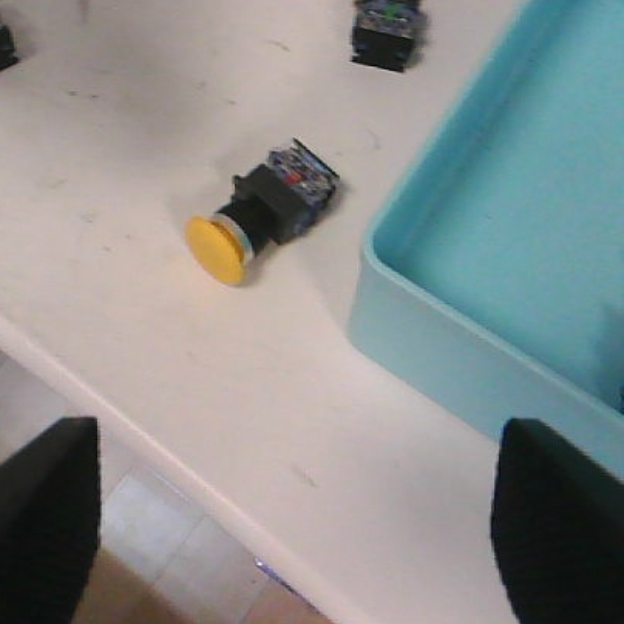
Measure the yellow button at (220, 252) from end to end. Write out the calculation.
Real size ≈ 3.8 cm
Edge pixels: (189, 221), (243, 276)
Size in pixels = sqrt((243 - 189)^2 + (276 - 221)^2) = 77 px
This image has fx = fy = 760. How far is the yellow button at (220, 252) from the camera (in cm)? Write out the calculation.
Distance = focal length * real size / size in pixels = 760 * 3.8 / 77 = 37.5 cm
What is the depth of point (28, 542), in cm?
8.8
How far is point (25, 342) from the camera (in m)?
0.363
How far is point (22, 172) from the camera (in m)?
0.397
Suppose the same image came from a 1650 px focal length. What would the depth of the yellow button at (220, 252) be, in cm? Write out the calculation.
Distance = focal length * real size / size in pixels = 1650 * 3.8 / 77 = 81.4 cm
